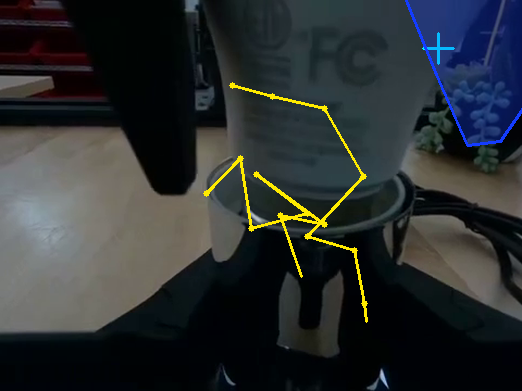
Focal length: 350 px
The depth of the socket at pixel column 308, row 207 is 2.9 inches.
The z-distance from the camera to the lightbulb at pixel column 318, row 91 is 2.4 inches.
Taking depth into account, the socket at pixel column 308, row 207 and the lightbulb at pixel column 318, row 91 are 0.9 inches apart.
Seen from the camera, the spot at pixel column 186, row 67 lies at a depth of 2.7 inches.
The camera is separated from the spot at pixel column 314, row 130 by 2.6 inches.
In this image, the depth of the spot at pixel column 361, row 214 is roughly 2.9 inches.
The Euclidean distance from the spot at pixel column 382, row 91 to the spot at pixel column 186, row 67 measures 1.5 inches.
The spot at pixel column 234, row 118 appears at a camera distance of 2.9 inches.
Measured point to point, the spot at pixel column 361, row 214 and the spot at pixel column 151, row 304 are 1.8 inches apart.
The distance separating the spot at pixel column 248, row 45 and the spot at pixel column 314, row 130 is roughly 0.7 inches.
